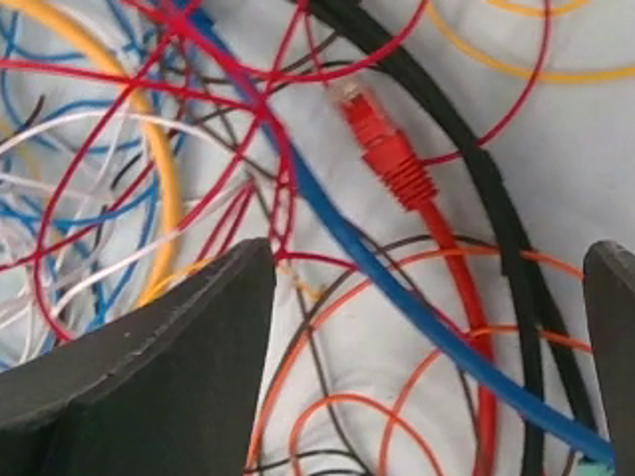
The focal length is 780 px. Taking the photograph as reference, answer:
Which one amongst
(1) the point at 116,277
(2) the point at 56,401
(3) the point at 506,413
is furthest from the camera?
(1) the point at 116,277

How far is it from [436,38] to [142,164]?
106mm

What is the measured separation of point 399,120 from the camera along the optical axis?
23.7 cm

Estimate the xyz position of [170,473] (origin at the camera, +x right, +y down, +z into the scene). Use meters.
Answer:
(-0.017, 0.027, 0.098)

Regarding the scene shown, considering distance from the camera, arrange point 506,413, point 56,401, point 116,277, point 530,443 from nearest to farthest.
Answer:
point 56,401, point 530,443, point 506,413, point 116,277

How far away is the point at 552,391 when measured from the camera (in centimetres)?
22.7

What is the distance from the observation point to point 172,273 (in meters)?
0.27

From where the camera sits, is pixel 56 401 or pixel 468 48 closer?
pixel 56 401

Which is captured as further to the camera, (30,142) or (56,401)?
(30,142)

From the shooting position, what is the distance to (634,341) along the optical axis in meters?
0.11

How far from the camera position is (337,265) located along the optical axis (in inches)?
9.77

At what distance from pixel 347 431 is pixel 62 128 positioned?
0.14 m

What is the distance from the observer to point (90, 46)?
230 mm

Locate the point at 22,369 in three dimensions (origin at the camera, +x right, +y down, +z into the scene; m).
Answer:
(-0.033, 0.015, 0.095)

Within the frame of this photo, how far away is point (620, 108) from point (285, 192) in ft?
0.35

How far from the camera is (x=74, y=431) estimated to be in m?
0.07

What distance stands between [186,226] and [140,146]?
3.3cm

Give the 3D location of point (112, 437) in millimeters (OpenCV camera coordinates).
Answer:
(-20, 19, 81)

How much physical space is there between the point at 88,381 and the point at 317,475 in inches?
6.42

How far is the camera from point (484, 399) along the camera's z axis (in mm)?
230

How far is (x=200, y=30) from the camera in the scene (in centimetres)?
24.6

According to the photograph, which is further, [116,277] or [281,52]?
[116,277]

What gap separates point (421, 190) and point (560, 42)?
0.196 ft
